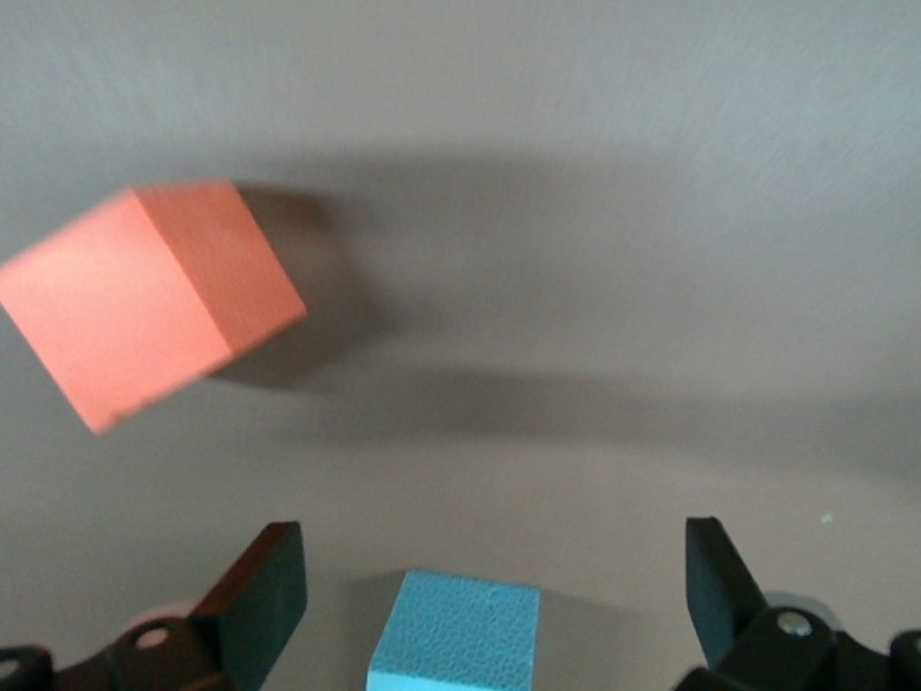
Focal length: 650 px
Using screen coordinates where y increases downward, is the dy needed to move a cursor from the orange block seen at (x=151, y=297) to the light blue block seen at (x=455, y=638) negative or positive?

positive

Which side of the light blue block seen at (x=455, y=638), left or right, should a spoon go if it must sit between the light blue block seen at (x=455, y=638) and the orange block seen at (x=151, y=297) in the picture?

left

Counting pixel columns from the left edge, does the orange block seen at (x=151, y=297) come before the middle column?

yes

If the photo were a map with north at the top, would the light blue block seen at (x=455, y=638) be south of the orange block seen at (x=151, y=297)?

yes

